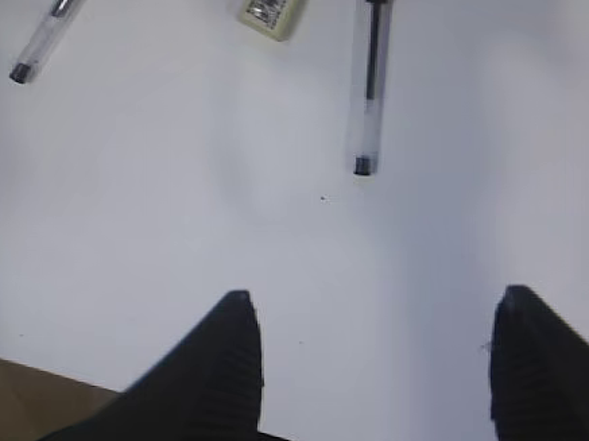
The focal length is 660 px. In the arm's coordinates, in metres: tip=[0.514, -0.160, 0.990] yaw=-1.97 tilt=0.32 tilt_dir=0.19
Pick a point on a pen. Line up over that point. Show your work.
Pen: at (41, 45)
Spot straight below the gripper: (439, 156)
Gap right in the image: about -0.208 m
Gap up in the image: about 0.053 m
Image right, in the arm's axes = (cos(yaw), sin(yaw)) = (cos(-1.97), sin(-1.97)) = (-0.389, -0.921)
Image up, in the arm's axes = (-sin(yaw), cos(yaw)) = (0.921, -0.389)
Move = gap right * image right + gap up * image up = -0.208 * (-0.389, -0.921) + 0.053 * (0.921, -0.389) = (0.130, 0.171) m
Target = tip + move = (0.514, -0.160) + (0.130, 0.171) = (0.644, 0.011) m
Length of the move = sqrt(0.130^2 + 0.171^2) = 0.215 m
Already lined up (within 0.02 m)? 0.215 >= 0.02, so no
